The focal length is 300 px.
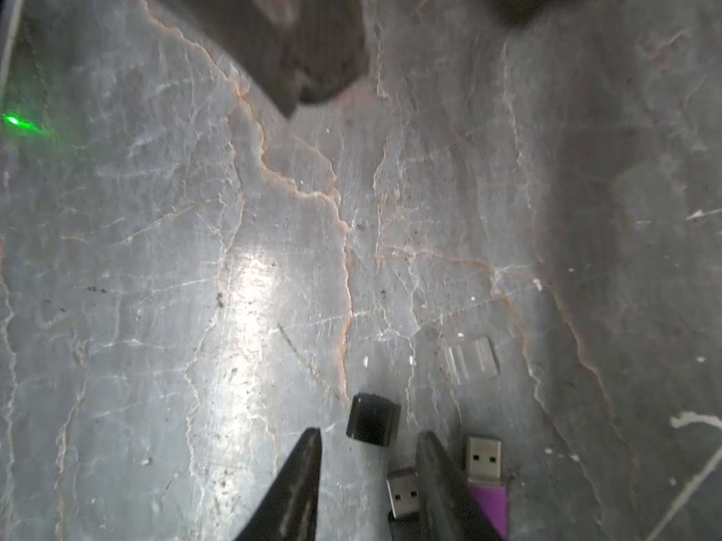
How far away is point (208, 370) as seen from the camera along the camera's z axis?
0.130 metres

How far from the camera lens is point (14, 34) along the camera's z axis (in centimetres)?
15.9

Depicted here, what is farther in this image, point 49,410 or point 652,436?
point 49,410

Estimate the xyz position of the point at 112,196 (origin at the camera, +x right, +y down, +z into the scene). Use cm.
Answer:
(-11.3, -3.2, 14.3)

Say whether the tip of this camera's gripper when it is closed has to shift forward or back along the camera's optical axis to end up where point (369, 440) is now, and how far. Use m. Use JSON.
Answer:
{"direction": "forward", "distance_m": 0.020}

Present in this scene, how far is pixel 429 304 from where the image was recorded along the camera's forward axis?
12.4 cm

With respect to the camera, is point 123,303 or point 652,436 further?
point 123,303

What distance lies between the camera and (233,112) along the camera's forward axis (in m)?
0.142

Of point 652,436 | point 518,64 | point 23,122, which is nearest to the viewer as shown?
point 652,436

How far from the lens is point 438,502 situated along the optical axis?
6.9 cm

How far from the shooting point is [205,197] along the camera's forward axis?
139 mm

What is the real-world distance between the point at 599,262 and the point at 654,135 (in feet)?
0.184

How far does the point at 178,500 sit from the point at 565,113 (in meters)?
0.220

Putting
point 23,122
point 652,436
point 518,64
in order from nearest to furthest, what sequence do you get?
point 652,436 → point 518,64 → point 23,122

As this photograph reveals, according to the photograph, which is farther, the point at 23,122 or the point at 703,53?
the point at 23,122

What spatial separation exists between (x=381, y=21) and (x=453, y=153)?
0.067 meters

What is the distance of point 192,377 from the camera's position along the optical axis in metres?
0.131

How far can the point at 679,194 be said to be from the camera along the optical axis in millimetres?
118

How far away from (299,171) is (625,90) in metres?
0.143

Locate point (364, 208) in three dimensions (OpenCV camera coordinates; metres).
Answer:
(0.002, -0.025, 0.131)

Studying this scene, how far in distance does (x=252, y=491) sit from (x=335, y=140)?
141 millimetres

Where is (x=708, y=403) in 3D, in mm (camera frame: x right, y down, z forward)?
(132, 47, 110)

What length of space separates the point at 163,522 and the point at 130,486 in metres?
0.020

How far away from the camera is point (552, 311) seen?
0.119m

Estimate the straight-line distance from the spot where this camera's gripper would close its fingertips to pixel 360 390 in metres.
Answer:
0.029

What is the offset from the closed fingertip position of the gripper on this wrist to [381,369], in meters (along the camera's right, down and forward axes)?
(0.004, -0.013, 0.028)

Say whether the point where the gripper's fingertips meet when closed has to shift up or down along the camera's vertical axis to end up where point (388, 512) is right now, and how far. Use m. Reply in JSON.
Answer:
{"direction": "down", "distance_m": 0.037}
